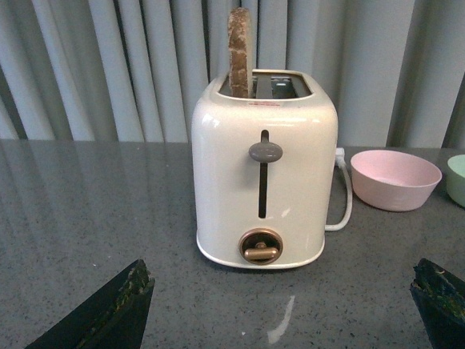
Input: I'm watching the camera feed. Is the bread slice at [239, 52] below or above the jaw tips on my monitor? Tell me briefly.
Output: The bread slice at [239, 52] appears above the jaw tips in the photo.
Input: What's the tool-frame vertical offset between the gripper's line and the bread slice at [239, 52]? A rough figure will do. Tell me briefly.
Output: I'd say 4 cm up.
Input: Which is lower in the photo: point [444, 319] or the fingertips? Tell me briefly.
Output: In the photo, point [444, 319] appears lower than the fingertips.
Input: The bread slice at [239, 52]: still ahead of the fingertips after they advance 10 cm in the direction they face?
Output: yes
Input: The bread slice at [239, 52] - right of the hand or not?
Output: no
